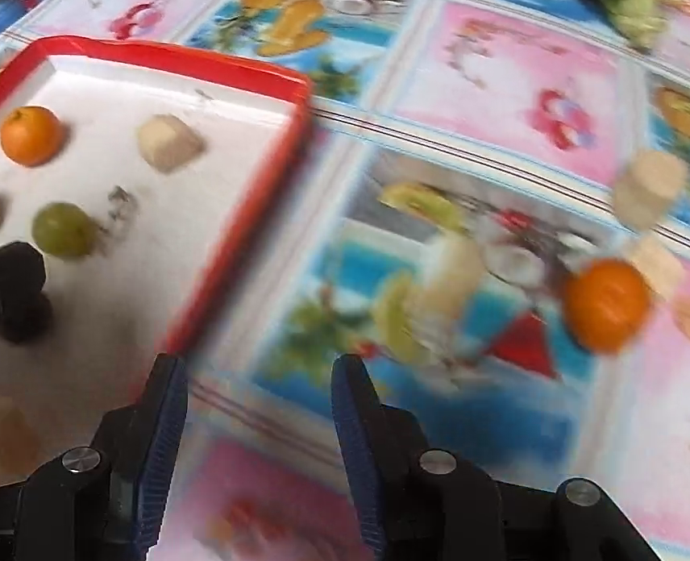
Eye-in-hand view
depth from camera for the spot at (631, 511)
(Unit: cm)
15.1 centimeters
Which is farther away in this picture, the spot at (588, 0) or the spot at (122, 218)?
The spot at (588, 0)
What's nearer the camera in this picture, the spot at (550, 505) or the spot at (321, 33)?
The spot at (550, 505)
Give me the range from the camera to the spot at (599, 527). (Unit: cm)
6.6 centimeters
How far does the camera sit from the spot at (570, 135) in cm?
23.2 centimeters
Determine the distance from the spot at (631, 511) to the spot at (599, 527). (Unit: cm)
11.9 centimeters
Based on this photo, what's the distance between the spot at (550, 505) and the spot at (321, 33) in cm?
27.5 centimeters
